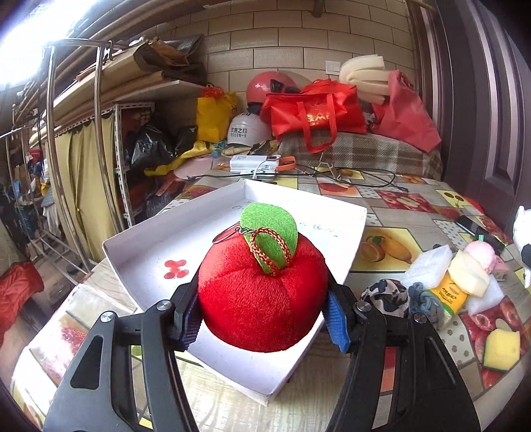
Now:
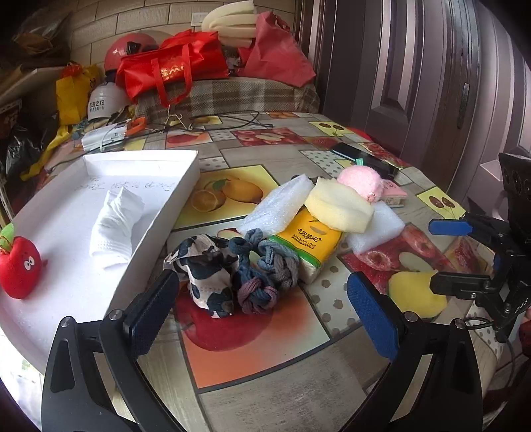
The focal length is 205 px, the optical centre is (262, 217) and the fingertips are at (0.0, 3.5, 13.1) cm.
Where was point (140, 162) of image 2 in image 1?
[309, 202]
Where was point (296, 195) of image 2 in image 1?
[444, 261]
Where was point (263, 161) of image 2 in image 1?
[407, 225]
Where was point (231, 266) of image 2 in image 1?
[401, 306]
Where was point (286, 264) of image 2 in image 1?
[437, 311]
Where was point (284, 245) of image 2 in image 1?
[436, 298]
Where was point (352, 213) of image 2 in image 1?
[479, 281]
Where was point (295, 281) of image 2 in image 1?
[438, 325]
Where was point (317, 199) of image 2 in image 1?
[458, 267]
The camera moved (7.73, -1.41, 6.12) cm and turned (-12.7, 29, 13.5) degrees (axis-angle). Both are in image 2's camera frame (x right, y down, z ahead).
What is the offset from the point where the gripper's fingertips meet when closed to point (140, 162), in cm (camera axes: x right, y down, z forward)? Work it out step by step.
In image 1: (309, 202)
Lens distortion: too large to triangulate
Depth ≈ 27.3 cm
Right of the camera ≈ -19.3 cm
Down from the camera ≈ -8.7 cm
From the fingertips = (right, down, depth) − fingertips = (-19.3, -8.7, 27.3) − (0.0, 3.5, 13.1) = (-19.3, -12.2, 14.2) cm
Between the fingers? no
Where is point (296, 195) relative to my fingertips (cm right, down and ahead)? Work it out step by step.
In image 1: (444, 261)
Lens distortion: too large to triangulate
Depth ≈ 20.2 cm
Right of the camera = (x − centre x) × depth / focal length = (296 − 262) × 20.2 / 205 = 3.4 cm
Down from the camera = (y − centre y) × depth / focal length = (195 − 217) × 20.2 / 205 = -2.2 cm
From the fingertips = (right, down, depth) − fingertips = (3.4, -2.2, 20.2) − (0.0, 3.5, 13.1) = (3.4, -5.7, 7.1) cm
Between the fingers? no
